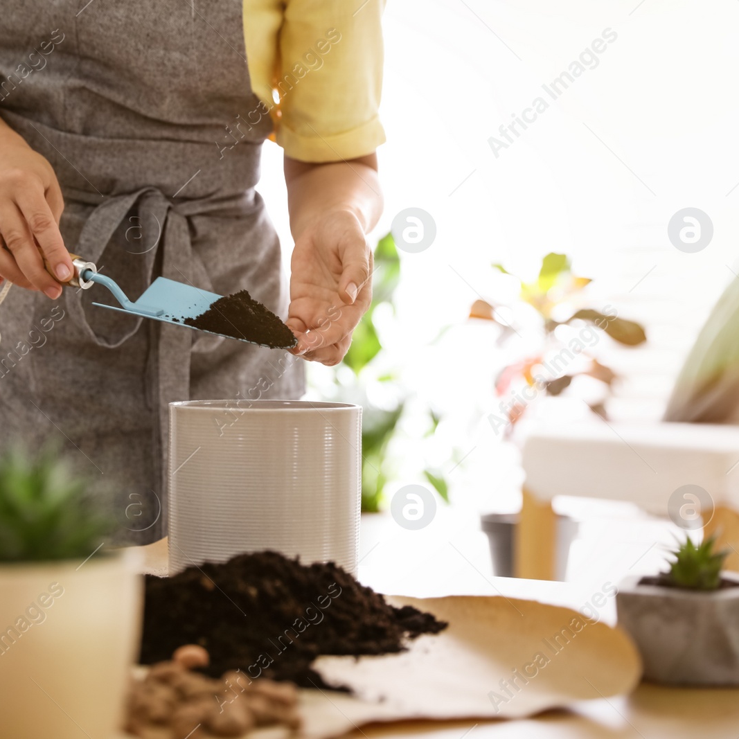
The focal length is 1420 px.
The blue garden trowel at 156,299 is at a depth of 49.4 in.
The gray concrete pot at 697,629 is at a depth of 35.2 in.
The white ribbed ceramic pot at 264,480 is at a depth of 40.3 in.
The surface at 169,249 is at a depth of 57.1 in.
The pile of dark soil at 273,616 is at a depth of 35.9 in.
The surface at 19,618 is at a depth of 28.7 in.
